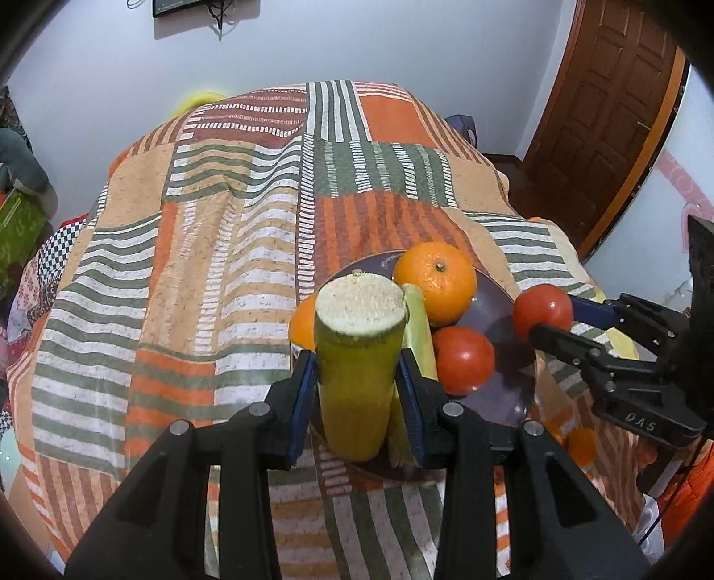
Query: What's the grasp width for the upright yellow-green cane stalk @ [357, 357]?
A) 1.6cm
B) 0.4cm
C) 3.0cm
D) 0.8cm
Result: C
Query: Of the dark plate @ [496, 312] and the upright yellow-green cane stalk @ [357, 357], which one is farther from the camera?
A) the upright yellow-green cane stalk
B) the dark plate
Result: B
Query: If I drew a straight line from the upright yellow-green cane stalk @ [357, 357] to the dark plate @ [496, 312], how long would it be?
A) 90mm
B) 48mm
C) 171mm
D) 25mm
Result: C
